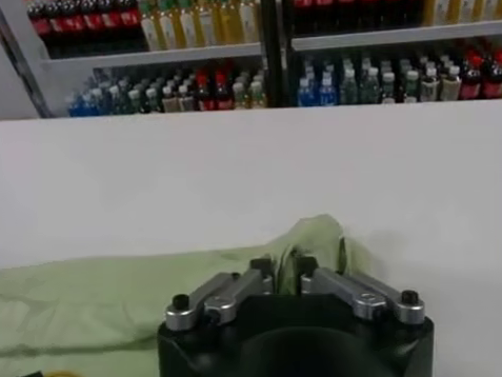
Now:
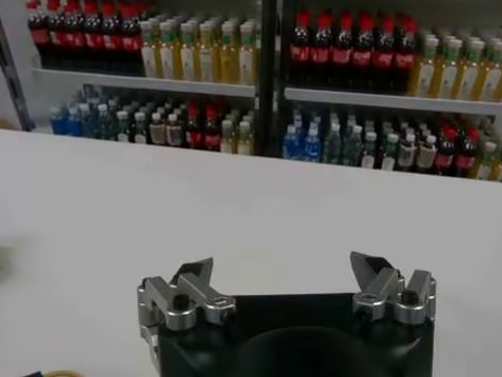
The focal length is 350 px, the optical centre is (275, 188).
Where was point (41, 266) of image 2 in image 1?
[67, 240]
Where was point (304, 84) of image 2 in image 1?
[311, 32]
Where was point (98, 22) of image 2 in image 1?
[94, 1]
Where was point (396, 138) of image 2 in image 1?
[415, 75]
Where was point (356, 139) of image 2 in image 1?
[373, 83]
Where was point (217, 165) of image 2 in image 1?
[226, 123]
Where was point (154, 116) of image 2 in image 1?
[164, 90]
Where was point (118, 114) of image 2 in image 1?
[130, 93]
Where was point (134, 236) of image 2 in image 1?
[150, 201]
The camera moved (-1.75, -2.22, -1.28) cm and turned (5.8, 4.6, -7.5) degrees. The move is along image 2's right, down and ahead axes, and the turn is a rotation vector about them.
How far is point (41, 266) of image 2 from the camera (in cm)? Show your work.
Match in image 1: (67, 240)
Lens distortion: small
Without the rotation = (67, 240) rotated by (-5.8, -4.6, 7.5) degrees = (15, 249)
Shift in x = 15 - 41 = -26 px
Pixels from centre = 15 - 275 = -260 px
Depth = (focal length · move right - pixels from centre · move ahead) / shift = (350 · (-1.75) - (-260) · (-1.28)) / (-26) = (-612.5 - 332.8) / (-26) = -945.3 / (-26) = 36.4 cm
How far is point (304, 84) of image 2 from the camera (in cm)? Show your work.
Match in image 1: (311, 32)
Lens distortion: small
Without the rotation = (311, 32) rotated by (-5.8, -4.6, 7.5) degrees = (299, 77)
Shift in y = 77 - 84 = -7 px, too small to triangulate
Estimated depth ≈ 124.0 cm
